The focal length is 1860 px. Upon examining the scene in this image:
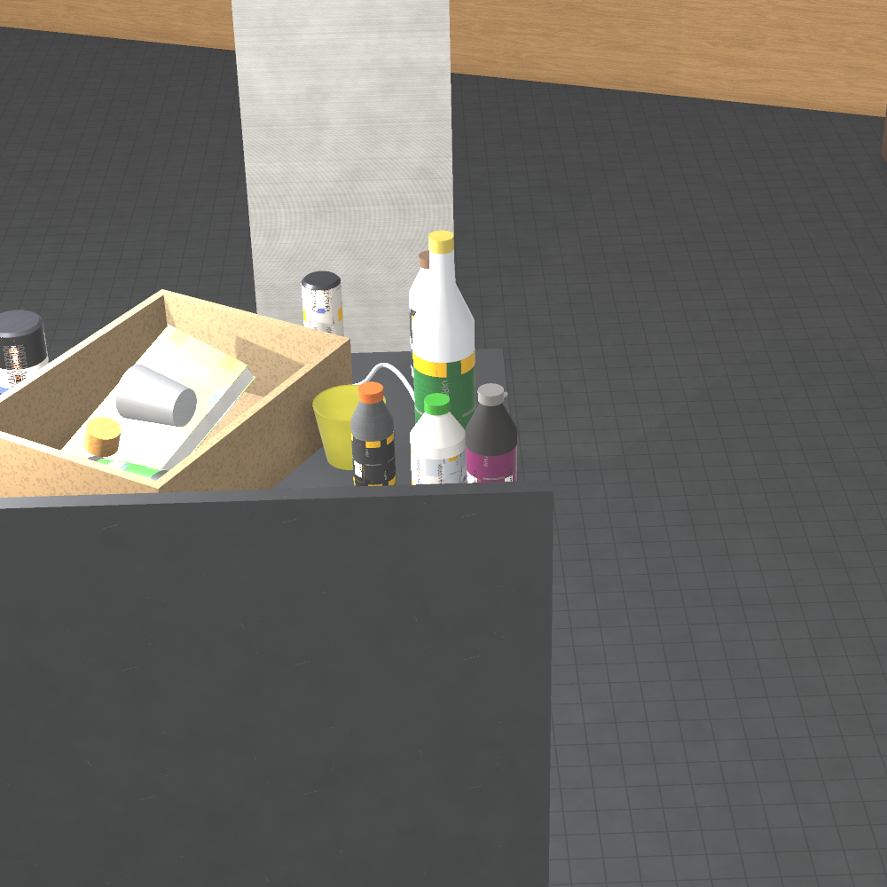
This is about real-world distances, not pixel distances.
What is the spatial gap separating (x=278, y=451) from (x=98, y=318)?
6.755ft

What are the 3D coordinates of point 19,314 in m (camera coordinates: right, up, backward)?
(-0.563, 0.171, -2.473)

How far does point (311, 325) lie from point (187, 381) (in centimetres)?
24.9

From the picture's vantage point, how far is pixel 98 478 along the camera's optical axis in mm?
2125

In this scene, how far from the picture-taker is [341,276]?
3.948 metres

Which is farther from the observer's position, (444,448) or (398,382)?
(398,382)

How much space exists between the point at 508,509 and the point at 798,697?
1.354m

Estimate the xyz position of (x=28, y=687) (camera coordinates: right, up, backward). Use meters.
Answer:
(-0.433, -0.255, -1.944)

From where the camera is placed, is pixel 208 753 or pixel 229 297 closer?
pixel 208 753

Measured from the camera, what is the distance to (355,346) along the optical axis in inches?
158.91

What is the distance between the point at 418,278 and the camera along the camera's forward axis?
2455mm

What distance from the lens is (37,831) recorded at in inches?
80.65

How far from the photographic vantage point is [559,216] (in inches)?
183.47

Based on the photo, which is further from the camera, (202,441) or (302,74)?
(302,74)

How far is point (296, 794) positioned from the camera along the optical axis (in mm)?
2030

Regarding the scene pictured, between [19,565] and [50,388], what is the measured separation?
1.671 ft

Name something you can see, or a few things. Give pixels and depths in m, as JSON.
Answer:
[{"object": "can", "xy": [20, 347], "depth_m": 2.436}]

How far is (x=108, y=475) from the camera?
2114 mm
